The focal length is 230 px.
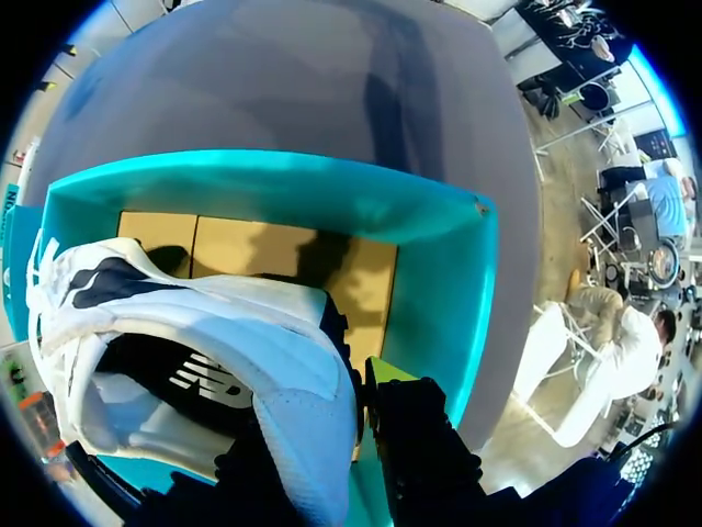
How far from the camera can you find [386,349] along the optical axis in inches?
8.68

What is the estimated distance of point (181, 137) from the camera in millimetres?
201

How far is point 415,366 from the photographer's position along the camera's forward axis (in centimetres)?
15.2

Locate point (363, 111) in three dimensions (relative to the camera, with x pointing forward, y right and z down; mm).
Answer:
(228, 17, -185)

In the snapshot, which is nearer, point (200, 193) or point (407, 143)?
point (200, 193)

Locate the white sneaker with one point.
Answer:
(219, 340)

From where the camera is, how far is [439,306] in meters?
0.135

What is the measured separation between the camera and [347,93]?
225 mm

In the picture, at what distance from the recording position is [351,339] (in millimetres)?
227

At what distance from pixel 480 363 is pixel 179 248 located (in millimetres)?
390

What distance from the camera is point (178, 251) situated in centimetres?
20.0

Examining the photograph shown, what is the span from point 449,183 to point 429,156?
1.56 inches

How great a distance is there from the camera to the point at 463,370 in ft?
0.320

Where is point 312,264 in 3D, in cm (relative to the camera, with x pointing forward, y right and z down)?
(22.0, -3.6, -0.5)

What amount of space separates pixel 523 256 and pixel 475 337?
0.251m

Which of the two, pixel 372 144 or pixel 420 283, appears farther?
pixel 372 144

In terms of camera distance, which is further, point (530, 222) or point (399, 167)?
point (530, 222)

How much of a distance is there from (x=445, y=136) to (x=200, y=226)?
0.306 m
